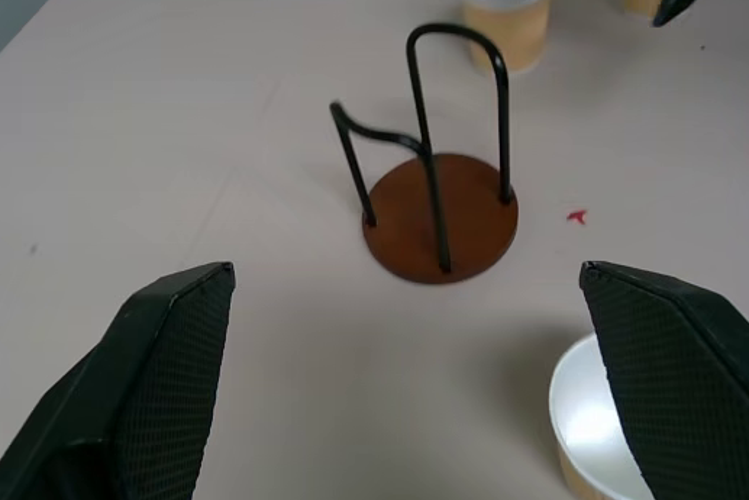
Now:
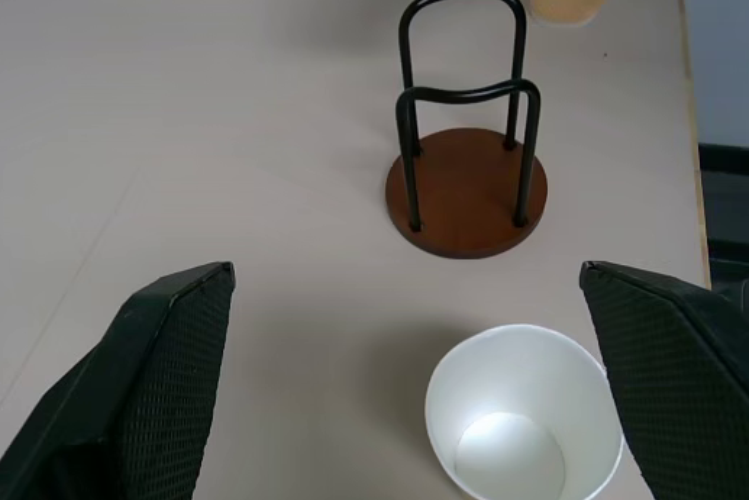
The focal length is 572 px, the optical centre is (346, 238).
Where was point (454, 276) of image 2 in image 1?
[553, 274]
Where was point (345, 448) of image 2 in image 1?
[450, 443]
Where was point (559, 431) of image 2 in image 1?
hidden
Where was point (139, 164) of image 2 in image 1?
[233, 166]
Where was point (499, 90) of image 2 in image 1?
moved
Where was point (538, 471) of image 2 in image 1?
hidden
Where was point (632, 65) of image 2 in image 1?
[732, 59]
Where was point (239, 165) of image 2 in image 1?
[331, 166]
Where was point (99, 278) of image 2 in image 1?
hidden
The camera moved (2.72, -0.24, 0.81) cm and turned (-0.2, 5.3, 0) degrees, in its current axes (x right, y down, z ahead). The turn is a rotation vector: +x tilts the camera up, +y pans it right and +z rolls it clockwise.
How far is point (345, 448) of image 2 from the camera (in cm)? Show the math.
Match in image 1: (450, 443)
Lens distortion: small
Corrected for the turn = (450, 443) rotated by (0.2, -5.3, 0) degrees = (396, 438)
Disparity in x = 396 - 345 = 51 px
Pixels from centre = 396 - 346 = 50 px
Depth = (focal length × move right - pixels from centre × move ahead) / disparity = (572 × 2.72 - 50 × 0.81) / 51 = (1555.84 - 40.5) / 51 = 1515.34 / 51 = 29.7 cm
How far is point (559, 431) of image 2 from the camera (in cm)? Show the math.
Match in image 1: hidden, so can't triangulate
Depth by eye ≈ 27.5 cm
